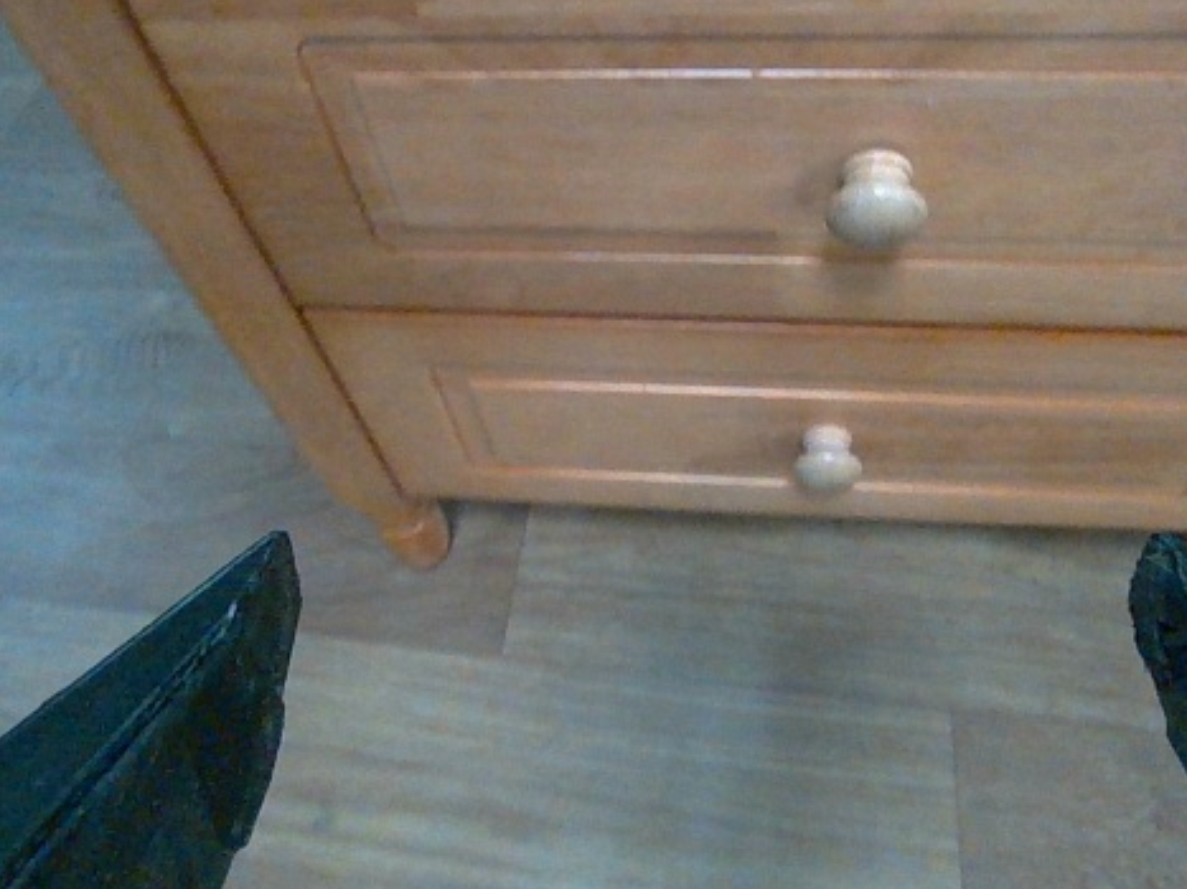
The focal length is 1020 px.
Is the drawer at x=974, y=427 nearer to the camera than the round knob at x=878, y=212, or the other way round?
The round knob
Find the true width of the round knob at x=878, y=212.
Roughly 0.9 in
